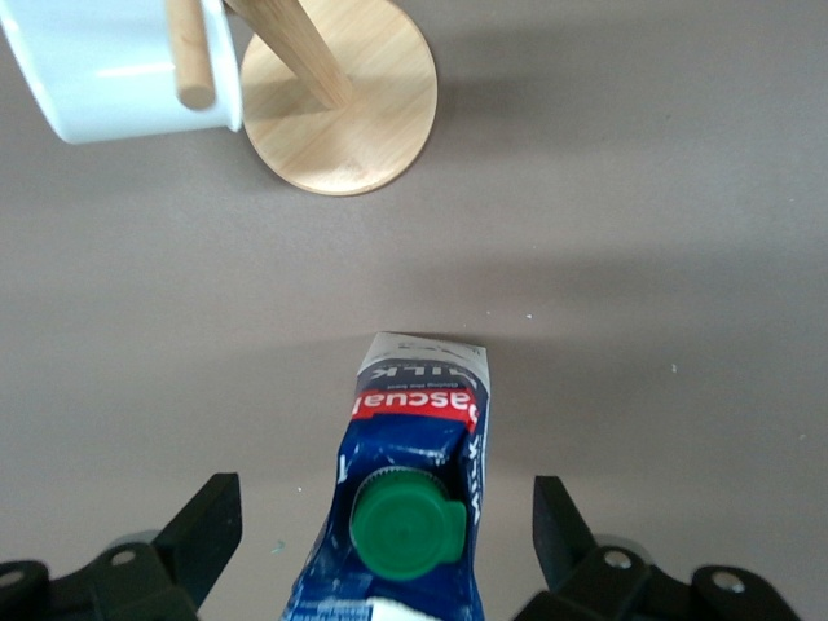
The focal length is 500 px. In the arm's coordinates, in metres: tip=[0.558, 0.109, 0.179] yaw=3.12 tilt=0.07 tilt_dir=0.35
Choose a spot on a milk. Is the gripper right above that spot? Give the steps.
Milk: at (406, 510)
Going straight down, the gripper lands at: (386, 505)
Gap right in the picture ≈ 0.008 m
Gap up in the picture ≈ 0.006 m
Picture right, in the arm's axes = (cos(yaw), sin(yaw)) = (cos(3.12), sin(3.12)) = (-1.000, 0.022)
Picture up, in the arm's axes = (-sin(yaw), cos(yaw)) = (-0.022, -1.000)
Move = gap right × picture right + gap up × picture up = 0.008 × (-1.000, 0.022) + 0.006 × (-0.022, -1.000) = (-0.008, -0.006) m
New position = tip + move = (0.558, 0.109) + (-0.008, -0.006) = (0.550, 0.103) m
Length of the move = √((-0.008)² + (-0.006)²) = 0.010 m
Lined up (within 0.02 m)? 0.010 < 0.02, so yes
